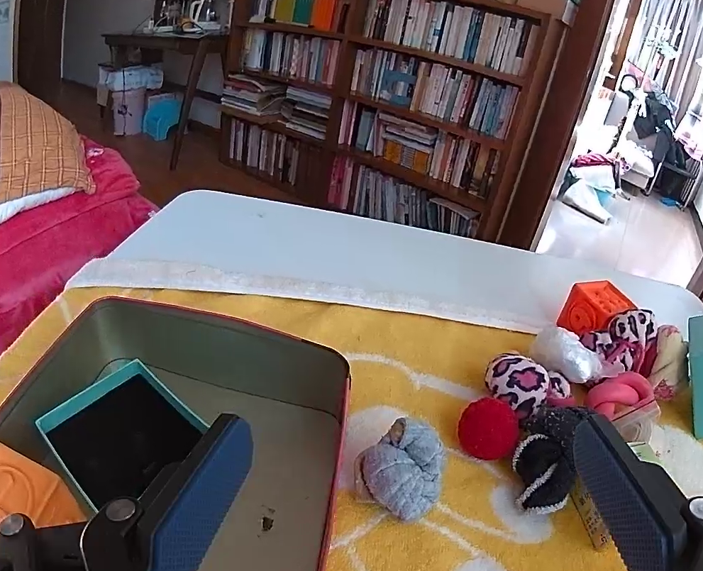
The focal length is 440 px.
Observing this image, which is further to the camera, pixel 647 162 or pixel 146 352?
pixel 647 162

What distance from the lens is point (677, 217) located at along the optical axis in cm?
338.6

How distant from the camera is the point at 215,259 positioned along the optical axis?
42.9cm

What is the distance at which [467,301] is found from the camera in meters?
0.42

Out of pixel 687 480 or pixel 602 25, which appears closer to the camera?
pixel 687 480

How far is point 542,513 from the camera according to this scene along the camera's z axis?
0.22 m

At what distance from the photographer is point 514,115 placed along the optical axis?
137.9cm

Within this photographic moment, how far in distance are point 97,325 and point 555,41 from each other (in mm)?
1590

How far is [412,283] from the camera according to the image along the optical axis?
0.44m

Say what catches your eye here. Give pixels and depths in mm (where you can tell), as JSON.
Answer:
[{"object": "red biscuit tin", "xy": [292, 358], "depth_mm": 259}, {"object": "orange cube", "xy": [8, 500]}, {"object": "teal box", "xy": [122, 436], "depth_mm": 208}]

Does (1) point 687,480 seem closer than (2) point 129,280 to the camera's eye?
Yes

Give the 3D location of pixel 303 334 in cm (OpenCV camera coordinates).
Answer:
(-3.8, 3.8, 34.4)

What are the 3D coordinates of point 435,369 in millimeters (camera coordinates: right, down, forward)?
(65, 66, 330)

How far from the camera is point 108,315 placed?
0.26 metres

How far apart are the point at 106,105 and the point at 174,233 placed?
3.05 m

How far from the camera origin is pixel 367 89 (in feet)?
5.72

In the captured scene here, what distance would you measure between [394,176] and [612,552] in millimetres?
1743

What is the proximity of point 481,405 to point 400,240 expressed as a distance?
293mm
